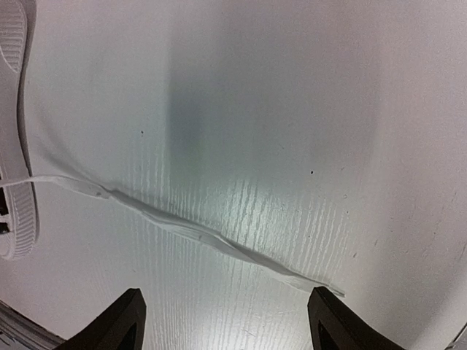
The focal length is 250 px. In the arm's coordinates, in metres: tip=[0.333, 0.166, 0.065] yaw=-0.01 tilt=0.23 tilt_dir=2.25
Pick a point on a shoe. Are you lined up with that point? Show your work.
Shoe: at (18, 216)
Going straight down, the gripper lands at: (242, 223)
Gap right in the picture ~ -0.199 m
Gap up in the picture ~ -0.004 m
Picture right, in the arm's axes = (cos(yaw), sin(yaw)) = (cos(-0.01), sin(-0.01)) = (1.000, -0.010)
Picture up, in the arm's axes = (-sin(yaw), cos(yaw)) = (0.010, 1.000)
Move = gap right * picture right + gap up * picture up = -0.199 * (1.000, -0.010) + (-0.004) * (0.010, 1.000) = (-0.199, -0.002) m
New position = tip + move = (0.333, 0.166) + (-0.199, -0.002) = (0.134, 0.164) m
Length of the move = sqrt((-0.199)**2 + (-0.002)**2) = 0.199 m
Lined up (within 0.02 m)? 0.199 >= 0.02, so no
